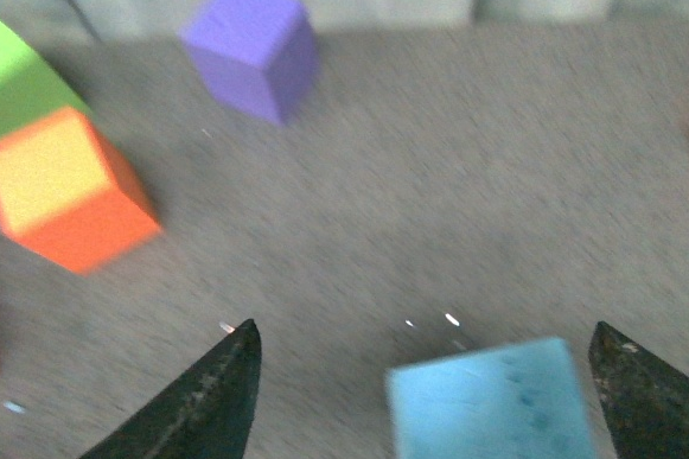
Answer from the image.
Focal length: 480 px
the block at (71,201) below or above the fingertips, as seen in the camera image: Above.
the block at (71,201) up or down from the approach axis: Down.
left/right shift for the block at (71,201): Left: 17.0 cm.
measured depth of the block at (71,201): 24.7 cm.
